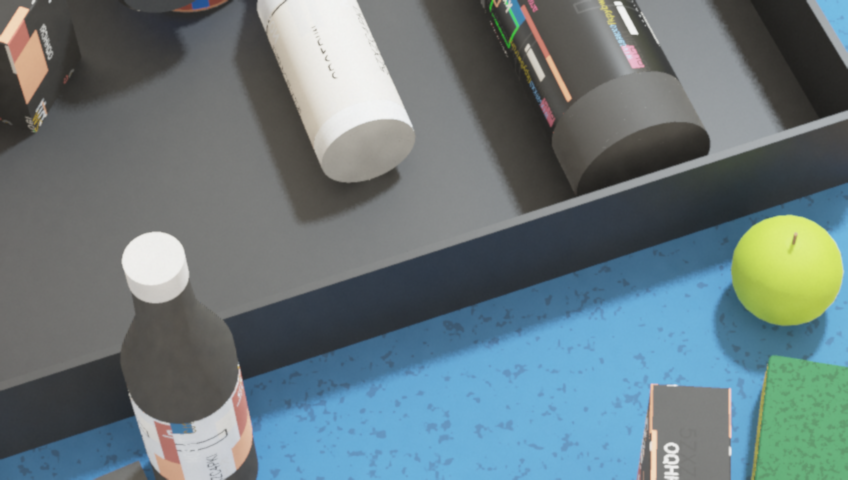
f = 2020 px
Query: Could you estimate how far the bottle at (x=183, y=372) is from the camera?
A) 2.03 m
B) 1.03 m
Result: B) 1.03 m
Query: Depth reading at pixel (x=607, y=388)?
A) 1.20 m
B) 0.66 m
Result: A) 1.20 m
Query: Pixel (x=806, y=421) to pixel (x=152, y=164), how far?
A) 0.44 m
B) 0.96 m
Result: A) 0.44 m
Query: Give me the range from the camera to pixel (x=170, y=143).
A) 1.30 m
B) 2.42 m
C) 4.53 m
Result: A) 1.30 m
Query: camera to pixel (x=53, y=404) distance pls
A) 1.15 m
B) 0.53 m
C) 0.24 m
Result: A) 1.15 m
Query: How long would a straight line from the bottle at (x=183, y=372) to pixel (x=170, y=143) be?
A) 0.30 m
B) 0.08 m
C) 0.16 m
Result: A) 0.30 m
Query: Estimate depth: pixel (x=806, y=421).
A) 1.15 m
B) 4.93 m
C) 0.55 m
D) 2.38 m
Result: A) 1.15 m
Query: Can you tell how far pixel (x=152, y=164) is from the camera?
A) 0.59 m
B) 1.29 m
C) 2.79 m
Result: B) 1.29 m
